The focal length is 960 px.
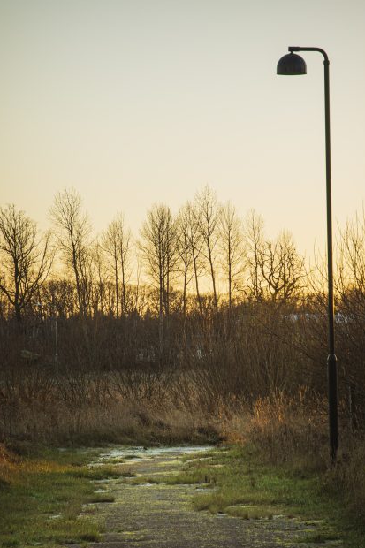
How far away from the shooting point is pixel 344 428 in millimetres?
19985

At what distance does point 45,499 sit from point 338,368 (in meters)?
7.58

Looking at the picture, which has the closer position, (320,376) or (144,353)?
(320,376)

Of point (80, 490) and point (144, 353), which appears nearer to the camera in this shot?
point (80, 490)

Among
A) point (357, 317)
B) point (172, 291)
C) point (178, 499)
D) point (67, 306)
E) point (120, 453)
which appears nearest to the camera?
point (178, 499)

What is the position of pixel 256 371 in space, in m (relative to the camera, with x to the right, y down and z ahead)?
(2.31, 3.04, 29.67)

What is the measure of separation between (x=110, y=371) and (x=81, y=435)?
8.67 metres

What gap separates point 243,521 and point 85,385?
17.4 meters

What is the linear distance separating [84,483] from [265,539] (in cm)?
667

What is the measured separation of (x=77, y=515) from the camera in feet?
45.7

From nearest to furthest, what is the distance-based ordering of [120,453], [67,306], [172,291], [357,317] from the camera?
[357,317], [120,453], [67,306], [172,291]

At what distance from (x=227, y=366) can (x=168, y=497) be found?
15357 mm

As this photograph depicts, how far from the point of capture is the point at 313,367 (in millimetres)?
22388

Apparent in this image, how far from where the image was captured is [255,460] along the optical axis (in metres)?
19.9

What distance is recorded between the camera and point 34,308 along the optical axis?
76660mm

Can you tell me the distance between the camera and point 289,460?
18348 millimetres

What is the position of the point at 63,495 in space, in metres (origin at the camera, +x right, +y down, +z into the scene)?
(-2.00, 3.71, 15.95)

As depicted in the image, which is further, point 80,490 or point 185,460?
point 185,460

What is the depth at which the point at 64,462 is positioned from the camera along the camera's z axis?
21057 mm

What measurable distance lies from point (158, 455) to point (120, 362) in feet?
38.1

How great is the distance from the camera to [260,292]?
3706 centimetres

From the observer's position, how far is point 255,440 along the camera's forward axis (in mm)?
22653

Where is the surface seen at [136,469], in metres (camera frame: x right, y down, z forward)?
(-0.98, 4.16, 20.22)
